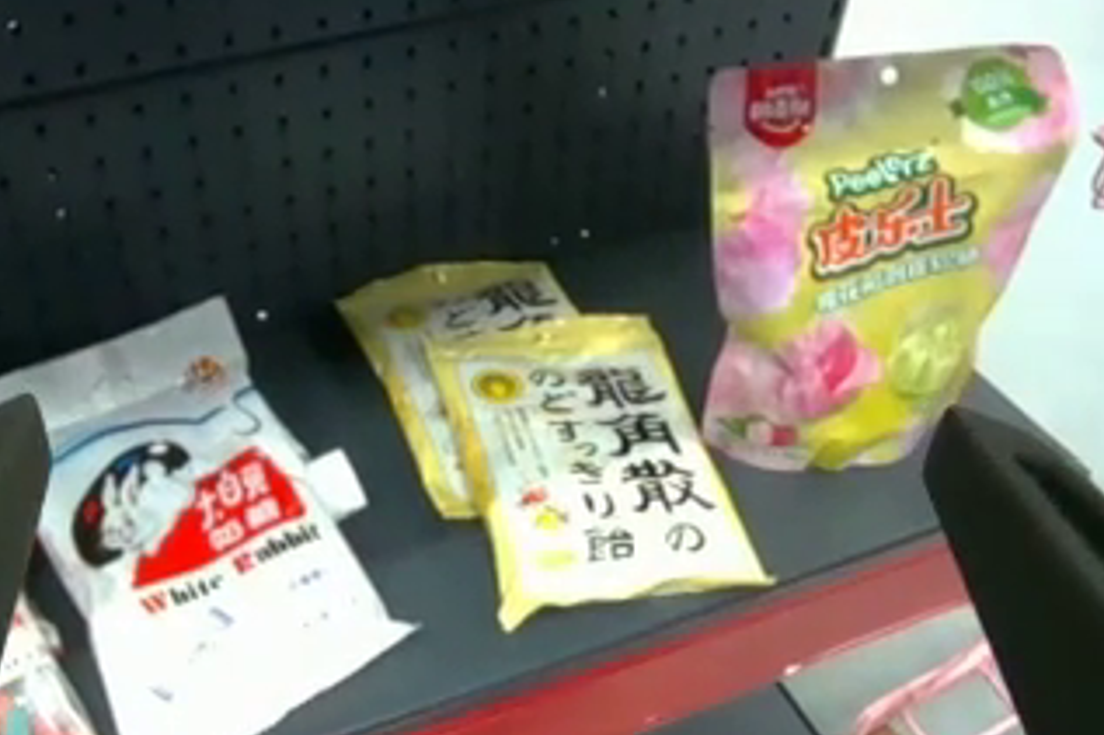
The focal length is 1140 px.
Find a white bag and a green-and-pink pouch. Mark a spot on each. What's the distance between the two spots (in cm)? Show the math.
White bag: at (186, 527), depth ≈ 51.5 cm
Green-and-pink pouch: at (879, 245), depth ≈ 52.8 cm
Gap in the image plane ≈ 34.5 cm
Depth gap = 52.8 - 51.5 = 1.3 cm
Total distance = sqrt(gap in the image plane^2 + depth gap^2) = sqrt(34.5^2 + 1.3^2) = 34.5 cm
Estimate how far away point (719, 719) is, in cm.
93.8
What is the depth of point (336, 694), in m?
0.499
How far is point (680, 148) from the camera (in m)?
0.704
